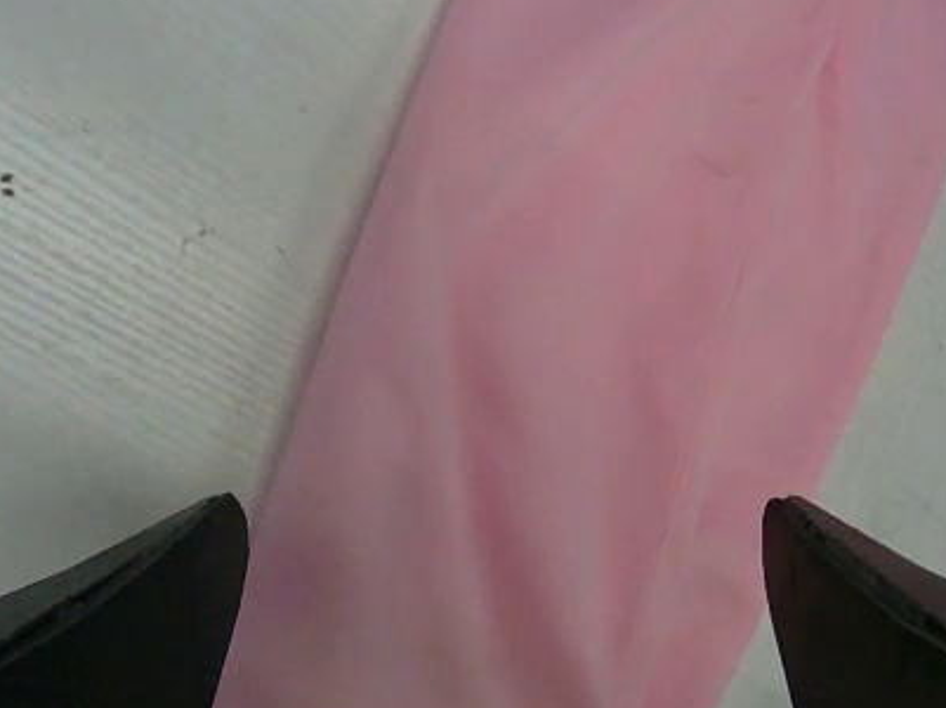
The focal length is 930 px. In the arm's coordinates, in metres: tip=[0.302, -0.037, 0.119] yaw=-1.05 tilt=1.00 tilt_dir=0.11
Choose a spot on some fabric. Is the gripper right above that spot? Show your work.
Fabric: at (708, 60)
Going straight down, the gripper lands at: (305, 470)
Offset right in the image ≈ 0.129 m
Offset up in the image ≈ 0.129 m
Image right, in the arm's axes = (cos(yaw), sin(yaw)) = (cos(-1.05), sin(-1.05)) = (0.498, -0.867)
Image up, in the arm's axes = (-sin(yaw), cos(yaw)) = (0.867, 0.498)
Move = offset right · image right + offset up · image up = 0.129 · (0.498, -0.867) + 0.129 · (0.867, 0.498) = (0.176, -0.048) m
Goal = tip + move = (0.302, -0.037) + (0.176, -0.048) = (0.478, -0.085) m
Distance to move = √(0.176² + (-0.048)²) = 0.182 m
Lined up (within 0.02 m)? 0.182 ≥ 0.02, so no
